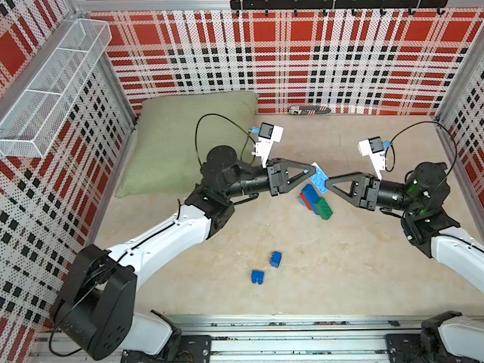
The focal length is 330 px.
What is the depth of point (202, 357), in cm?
73.9
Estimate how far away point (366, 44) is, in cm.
105.9
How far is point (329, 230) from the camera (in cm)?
95.2
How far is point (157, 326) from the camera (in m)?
0.61
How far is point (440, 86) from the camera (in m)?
1.17
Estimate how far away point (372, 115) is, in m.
1.27
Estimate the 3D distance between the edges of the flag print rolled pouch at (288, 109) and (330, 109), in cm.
15.7
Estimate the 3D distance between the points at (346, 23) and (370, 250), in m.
0.67
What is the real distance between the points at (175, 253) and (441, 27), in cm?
98.6
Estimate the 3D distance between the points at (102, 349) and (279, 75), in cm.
92.8
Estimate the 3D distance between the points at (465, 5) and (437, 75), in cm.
25.5
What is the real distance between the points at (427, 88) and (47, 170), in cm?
121.2
